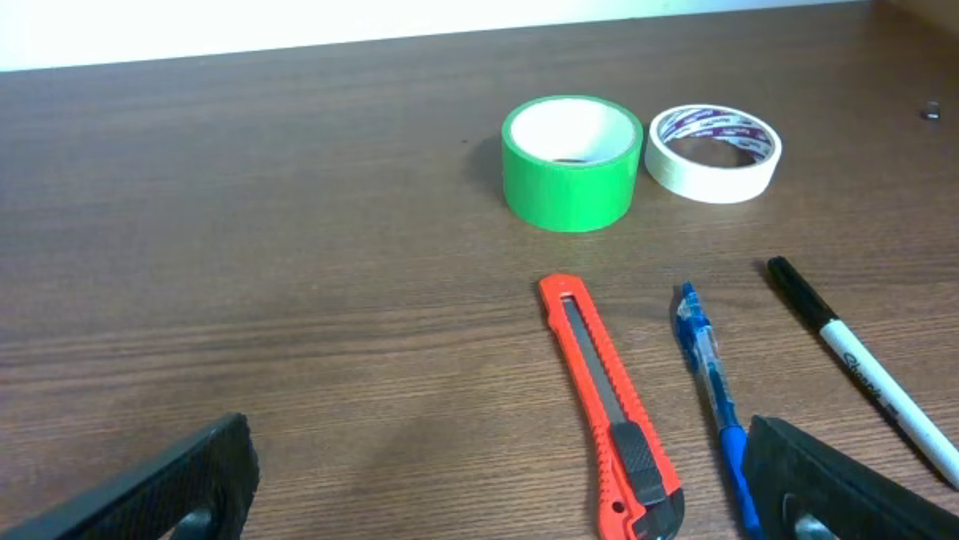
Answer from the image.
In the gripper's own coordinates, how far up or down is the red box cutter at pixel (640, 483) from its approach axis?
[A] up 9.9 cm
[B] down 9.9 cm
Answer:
[B] down 9.9 cm
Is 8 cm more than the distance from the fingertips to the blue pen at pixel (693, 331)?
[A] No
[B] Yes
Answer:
[A] No
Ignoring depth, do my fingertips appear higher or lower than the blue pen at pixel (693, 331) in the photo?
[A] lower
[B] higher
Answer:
[A] lower
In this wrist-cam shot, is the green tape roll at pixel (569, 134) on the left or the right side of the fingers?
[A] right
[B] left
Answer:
[A] right
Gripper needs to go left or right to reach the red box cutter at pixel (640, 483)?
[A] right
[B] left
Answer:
[A] right
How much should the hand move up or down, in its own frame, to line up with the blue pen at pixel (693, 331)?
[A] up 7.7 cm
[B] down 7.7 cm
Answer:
[B] down 7.7 cm
